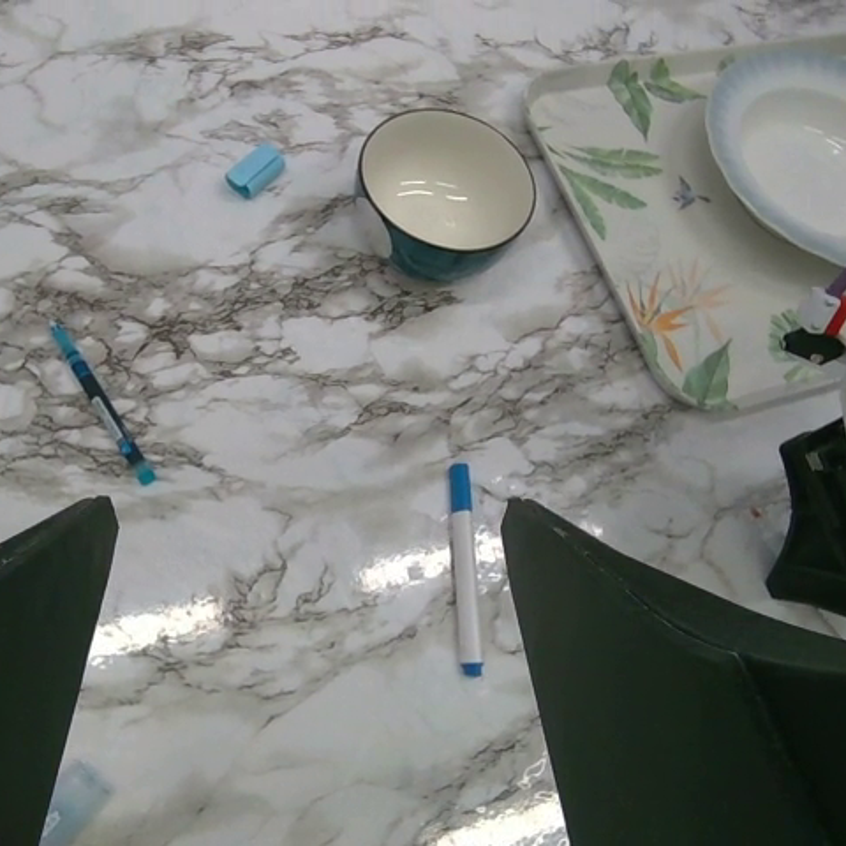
Query: How far would the fingers have to move in a straight line to touch the blue cap near <259, 168>? I need it in centimeters. Answer in JSON.
Result: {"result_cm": 37.9}
Query: The white pen near <464, 568>, left or right of the fingertips, and how much? I need it in centimeters. Answer in JSON. Positive means right.
Result: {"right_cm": 8.0}
Query: How far forward must the end effector still travel before its fingertips come level with the white pen near <464, 568>? I need it in centimeters. Answer in JSON.
Result: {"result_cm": 11.4}
